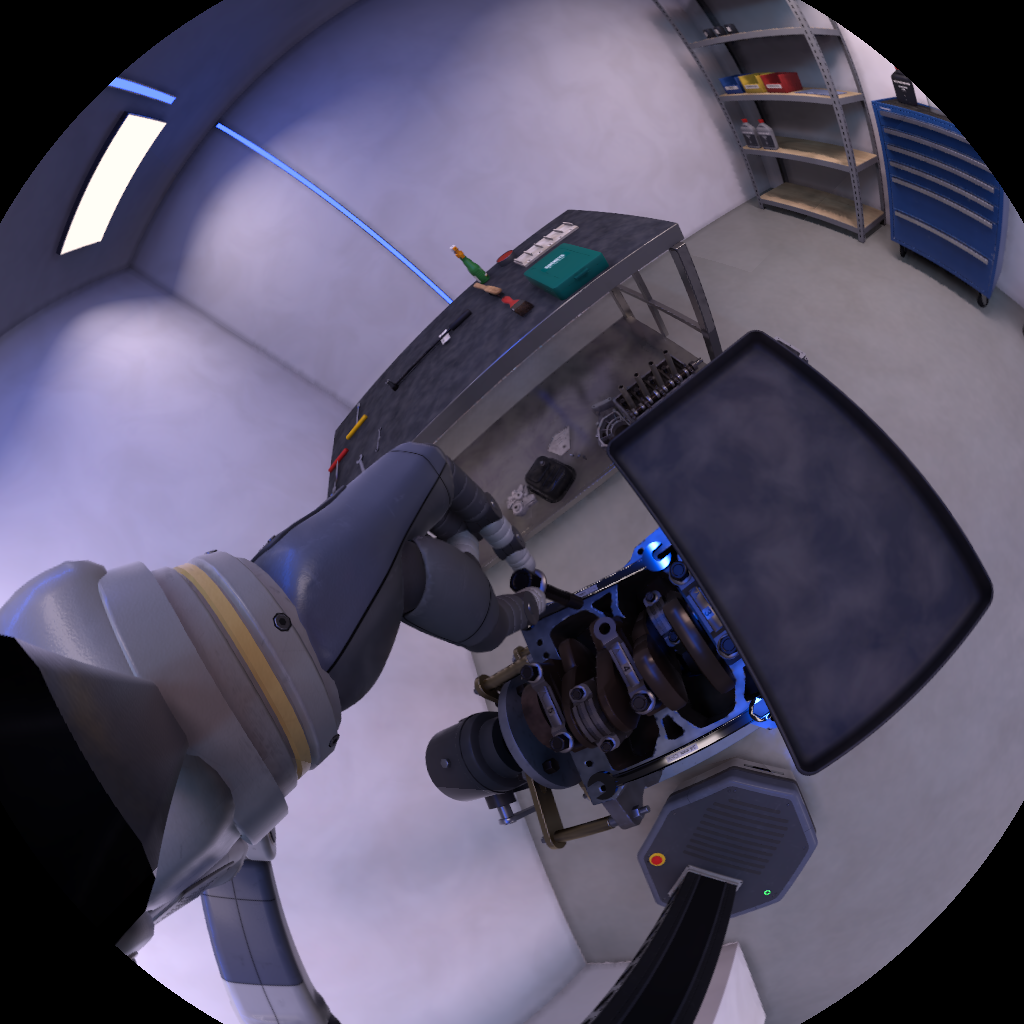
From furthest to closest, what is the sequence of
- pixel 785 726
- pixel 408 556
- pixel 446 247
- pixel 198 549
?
1. pixel 446 247
2. pixel 198 549
3. pixel 785 726
4. pixel 408 556

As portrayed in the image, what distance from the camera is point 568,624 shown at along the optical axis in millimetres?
376

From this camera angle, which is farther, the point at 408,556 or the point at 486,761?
the point at 486,761

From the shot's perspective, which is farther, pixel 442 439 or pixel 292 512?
pixel 442 439

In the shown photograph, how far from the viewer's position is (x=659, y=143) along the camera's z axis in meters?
1.232

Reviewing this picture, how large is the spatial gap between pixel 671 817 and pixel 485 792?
0.695 meters

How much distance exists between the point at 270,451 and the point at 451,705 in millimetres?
1354

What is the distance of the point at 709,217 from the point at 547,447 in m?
2.268

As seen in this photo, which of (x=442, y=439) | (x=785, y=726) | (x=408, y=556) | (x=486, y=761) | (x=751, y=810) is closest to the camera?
(x=408, y=556)

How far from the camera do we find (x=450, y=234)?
1.534 meters

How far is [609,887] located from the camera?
2.467 feet

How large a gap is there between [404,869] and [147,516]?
1.319 m

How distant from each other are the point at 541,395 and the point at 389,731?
68.71 inches

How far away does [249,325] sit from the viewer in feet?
4.836

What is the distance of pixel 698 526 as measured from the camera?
0.239 metres

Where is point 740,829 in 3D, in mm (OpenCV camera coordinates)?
(597, 829, 515)

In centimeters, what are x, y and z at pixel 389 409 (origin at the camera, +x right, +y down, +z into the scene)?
(-48.8, -40.9, 131.6)

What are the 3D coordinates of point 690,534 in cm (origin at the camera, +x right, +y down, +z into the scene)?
(13.3, 1.7, 24.1)

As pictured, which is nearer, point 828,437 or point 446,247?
point 828,437

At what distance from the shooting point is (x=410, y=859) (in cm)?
66.8

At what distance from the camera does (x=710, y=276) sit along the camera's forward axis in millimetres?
1565

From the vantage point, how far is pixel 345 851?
56.5 centimetres

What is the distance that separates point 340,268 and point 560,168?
1.388m
